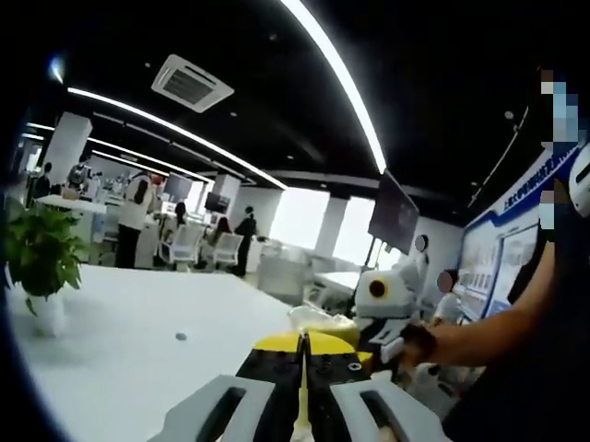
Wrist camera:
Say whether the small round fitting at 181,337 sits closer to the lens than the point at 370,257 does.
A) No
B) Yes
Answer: B
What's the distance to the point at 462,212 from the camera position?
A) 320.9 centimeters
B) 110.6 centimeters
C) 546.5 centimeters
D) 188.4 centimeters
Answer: A
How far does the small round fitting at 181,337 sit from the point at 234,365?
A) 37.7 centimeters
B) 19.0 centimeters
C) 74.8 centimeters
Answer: B
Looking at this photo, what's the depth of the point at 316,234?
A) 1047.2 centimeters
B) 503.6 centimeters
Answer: B
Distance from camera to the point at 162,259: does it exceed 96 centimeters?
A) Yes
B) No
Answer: A
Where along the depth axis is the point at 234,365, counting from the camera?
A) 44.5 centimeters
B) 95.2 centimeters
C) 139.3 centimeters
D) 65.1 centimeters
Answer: A
